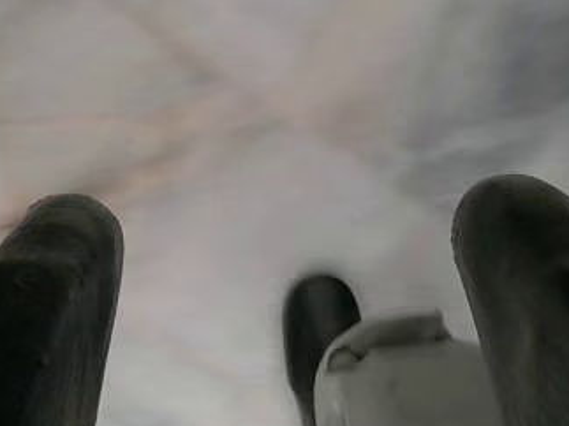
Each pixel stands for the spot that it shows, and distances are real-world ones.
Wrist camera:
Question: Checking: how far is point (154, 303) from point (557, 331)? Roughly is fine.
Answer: Roughly 23 inches.

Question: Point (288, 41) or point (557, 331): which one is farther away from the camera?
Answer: Point (288, 41).

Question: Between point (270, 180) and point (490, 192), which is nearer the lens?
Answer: Point (490, 192).

